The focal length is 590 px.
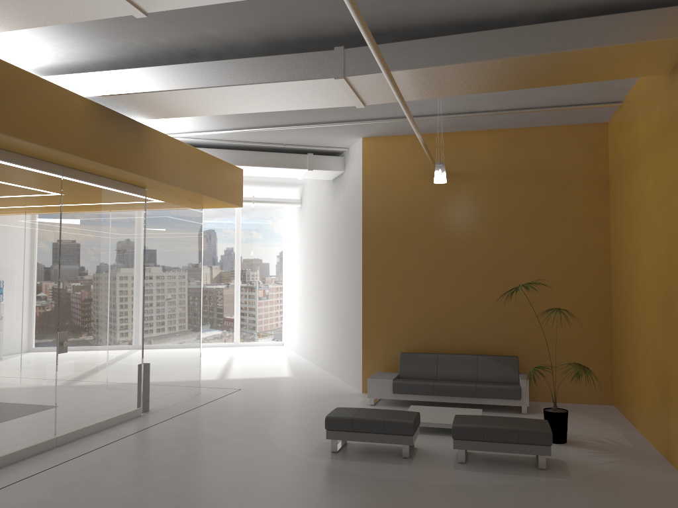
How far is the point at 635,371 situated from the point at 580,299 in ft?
5.97

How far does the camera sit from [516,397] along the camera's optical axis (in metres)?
8.54

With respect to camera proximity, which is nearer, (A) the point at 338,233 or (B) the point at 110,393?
(B) the point at 110,393

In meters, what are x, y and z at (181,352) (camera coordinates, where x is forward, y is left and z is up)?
(9.50, 2.55, -1.59)

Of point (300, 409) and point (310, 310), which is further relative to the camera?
point (310, 310)

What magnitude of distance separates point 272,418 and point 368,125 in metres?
4.85

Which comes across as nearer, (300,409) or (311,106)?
(311,106)

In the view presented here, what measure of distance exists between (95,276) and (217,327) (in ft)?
33.5

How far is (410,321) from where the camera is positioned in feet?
33.0

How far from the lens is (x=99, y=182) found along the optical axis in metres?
7.58

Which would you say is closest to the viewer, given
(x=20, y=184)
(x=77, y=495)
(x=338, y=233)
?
(x=77, y=495)

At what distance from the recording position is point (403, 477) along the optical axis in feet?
18.9

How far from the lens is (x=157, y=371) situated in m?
8.84

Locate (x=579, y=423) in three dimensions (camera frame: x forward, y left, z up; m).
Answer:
(8.04, -3.29, -2.32)

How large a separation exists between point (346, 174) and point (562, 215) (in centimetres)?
406

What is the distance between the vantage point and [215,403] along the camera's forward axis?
9264 mm

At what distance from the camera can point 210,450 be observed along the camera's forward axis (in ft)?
21.9

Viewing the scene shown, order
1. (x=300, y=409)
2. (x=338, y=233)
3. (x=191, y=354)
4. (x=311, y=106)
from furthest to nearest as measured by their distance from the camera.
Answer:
(x=338, y=233), (x=191, y=354), (x=300, y=409), (x=311, y=106)

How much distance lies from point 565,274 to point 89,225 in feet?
23.4

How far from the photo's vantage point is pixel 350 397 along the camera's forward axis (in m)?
9.78

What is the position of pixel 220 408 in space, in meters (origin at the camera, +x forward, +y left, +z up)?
(8.92, 1.80, -2.35)

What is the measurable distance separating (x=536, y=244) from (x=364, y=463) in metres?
5.09

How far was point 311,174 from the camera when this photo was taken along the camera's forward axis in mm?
11926
